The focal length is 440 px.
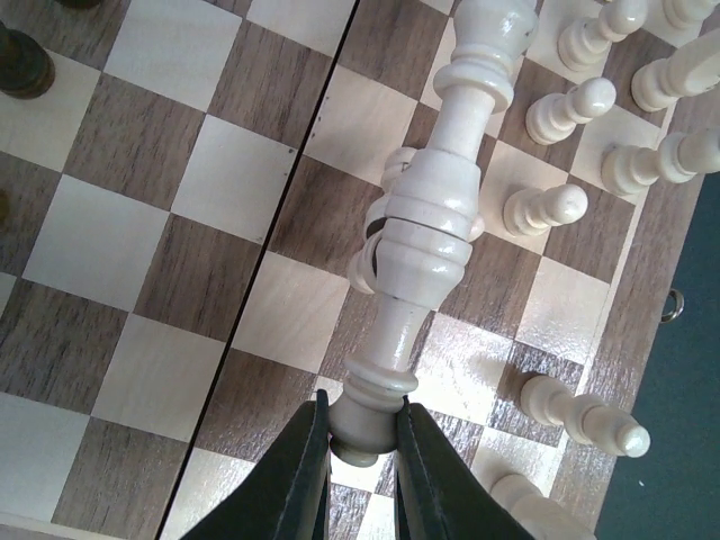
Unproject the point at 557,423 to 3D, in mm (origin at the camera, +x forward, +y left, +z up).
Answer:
(139, -62, -48)

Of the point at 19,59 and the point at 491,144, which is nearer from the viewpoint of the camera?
the point at 19,59

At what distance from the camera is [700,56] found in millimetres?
134

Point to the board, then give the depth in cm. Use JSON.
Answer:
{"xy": [135, 236], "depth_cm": 12.4}

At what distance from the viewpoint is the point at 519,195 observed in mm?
144

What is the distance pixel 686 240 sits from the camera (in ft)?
0.63

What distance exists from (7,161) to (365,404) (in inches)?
4.58

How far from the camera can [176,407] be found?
0.13m

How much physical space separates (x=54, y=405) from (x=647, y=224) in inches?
7.93

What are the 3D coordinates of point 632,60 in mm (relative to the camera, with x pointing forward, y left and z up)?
(158, -98, 77)

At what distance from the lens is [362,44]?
5.38 inches

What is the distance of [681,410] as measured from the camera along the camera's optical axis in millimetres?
194

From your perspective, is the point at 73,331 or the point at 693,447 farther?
the point at 693,447

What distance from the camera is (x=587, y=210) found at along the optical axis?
0.509 feet

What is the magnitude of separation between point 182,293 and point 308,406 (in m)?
0.06

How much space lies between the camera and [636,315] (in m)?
0.16

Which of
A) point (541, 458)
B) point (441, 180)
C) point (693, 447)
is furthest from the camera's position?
point (693, 447)

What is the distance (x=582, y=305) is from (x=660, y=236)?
0.04 metres
